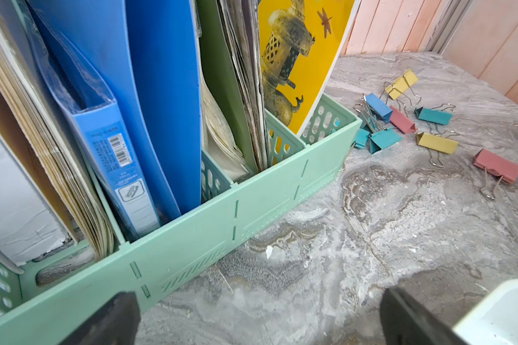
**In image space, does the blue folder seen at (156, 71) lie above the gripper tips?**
Yes.

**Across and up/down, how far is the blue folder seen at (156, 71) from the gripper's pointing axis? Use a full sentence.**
Aligning the claw with the blue folder seen at (156, 71) in the gripper's frame takes 5.8 cm to the left and 6.0 cm up.

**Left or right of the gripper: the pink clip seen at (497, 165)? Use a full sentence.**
The pink clip seen at (497, 165) lies to the gripper's right.

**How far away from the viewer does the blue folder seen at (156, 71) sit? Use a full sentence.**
The estimated depth of the blue folder seen at (156, 71) from the camera is 14.6 cm.

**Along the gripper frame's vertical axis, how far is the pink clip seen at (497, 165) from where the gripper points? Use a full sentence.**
The up/down offset of the pink clip seen at (497, 165) from the tool axis, in the gripper's frame, is 9.5 cm down.

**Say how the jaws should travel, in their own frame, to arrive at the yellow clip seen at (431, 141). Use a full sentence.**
The hand-frame displacement from the fingertips to the yellow clip seen at (431, 141) is 26.1 cm to the right, 7.5 cm down and 29.4 cm forward.

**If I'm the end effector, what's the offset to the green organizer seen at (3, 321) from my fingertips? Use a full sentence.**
In the end effector's own frame, reaching the green organizer seen at (3, 321) takes a move of 12.3 cm to the left, 3.5 cm down and 1.4 cm forward.

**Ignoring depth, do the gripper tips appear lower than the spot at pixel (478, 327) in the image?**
No.

